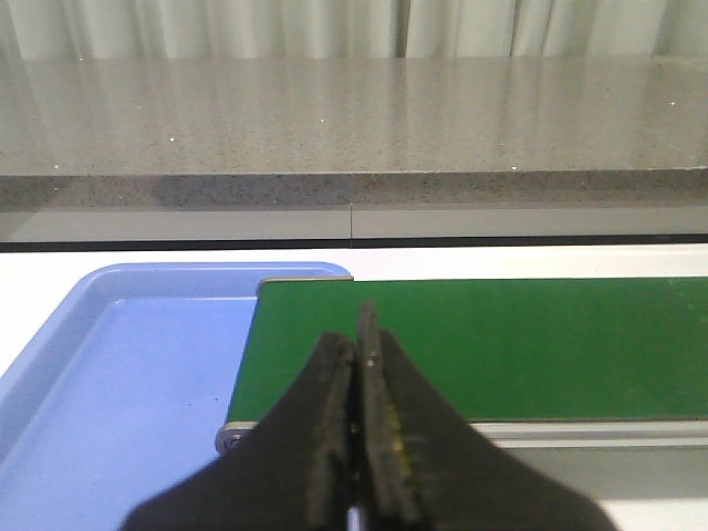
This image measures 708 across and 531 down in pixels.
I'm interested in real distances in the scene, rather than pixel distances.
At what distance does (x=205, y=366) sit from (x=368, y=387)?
1.278 feet

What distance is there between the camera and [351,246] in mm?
633

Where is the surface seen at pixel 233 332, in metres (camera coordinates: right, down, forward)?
(-0.109, 0.083, 0.491)

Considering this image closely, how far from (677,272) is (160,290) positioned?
1.721 feet

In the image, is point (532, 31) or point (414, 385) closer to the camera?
point (414, 385)

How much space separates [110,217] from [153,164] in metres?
0.077

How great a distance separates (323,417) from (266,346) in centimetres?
30.7

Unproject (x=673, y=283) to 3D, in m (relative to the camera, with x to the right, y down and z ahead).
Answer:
(0.251, 0.034, 0.431)

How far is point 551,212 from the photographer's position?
1.981 ft

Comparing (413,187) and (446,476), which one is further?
(413,187)

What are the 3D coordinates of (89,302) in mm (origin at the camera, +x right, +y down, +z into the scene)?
(-245, 57, 504)

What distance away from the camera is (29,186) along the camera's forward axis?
0.584 metres

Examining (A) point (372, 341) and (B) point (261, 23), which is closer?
(A) point (372, 341)

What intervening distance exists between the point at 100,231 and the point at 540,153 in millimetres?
504

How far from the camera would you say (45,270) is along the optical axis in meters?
0.585

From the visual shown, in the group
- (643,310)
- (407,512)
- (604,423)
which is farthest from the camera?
(643,310)

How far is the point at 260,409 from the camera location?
0.328 metres

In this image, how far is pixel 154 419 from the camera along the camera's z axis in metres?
0.403

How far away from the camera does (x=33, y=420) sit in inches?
15.88

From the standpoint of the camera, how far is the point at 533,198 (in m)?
0.591

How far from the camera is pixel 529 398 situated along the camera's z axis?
333mm

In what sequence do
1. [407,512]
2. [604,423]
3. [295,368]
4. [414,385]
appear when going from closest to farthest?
[407,512] → [414,385] → [604,423] → [295,368]

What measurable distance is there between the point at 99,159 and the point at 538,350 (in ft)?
1.666
